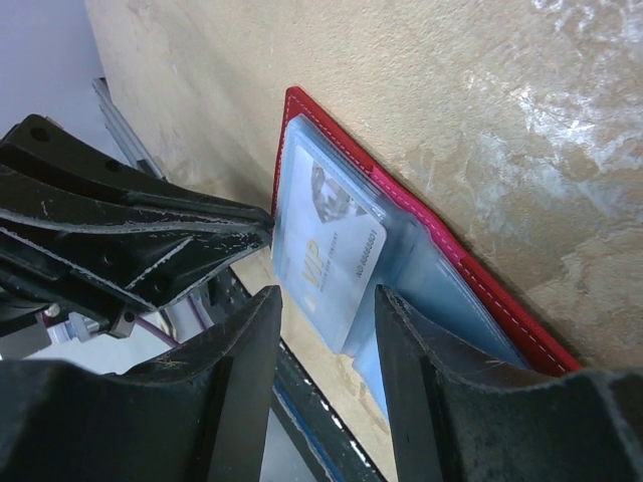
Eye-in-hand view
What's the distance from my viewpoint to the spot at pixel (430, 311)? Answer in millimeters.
Around 131 mm.
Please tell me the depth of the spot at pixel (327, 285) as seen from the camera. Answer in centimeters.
17.2 cm.
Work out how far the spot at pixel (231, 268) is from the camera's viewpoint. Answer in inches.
Roughly 13.3 in from the viewpoint.
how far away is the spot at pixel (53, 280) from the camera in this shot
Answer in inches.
I'd say 7.4 in.
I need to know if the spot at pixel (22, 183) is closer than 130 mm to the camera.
Nope.
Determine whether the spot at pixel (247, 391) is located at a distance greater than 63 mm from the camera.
Yep.
